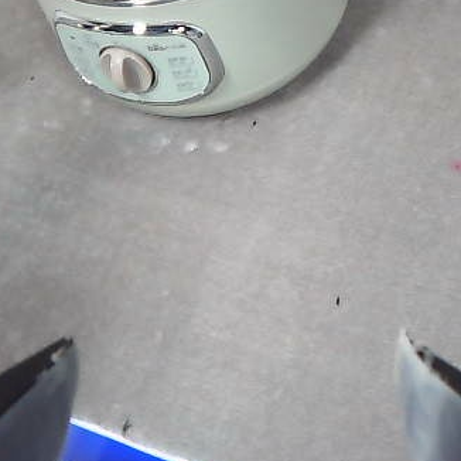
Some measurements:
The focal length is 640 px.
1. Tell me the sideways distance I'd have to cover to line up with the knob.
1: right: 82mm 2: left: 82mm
2
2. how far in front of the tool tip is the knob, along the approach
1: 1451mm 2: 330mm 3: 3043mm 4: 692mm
2
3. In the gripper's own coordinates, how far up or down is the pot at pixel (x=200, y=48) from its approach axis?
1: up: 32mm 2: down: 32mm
1
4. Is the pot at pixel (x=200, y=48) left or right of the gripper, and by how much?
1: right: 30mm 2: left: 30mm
2
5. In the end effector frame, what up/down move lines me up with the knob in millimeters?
up: 20mm
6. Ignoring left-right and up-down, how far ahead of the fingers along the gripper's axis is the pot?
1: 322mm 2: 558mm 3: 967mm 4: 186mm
1
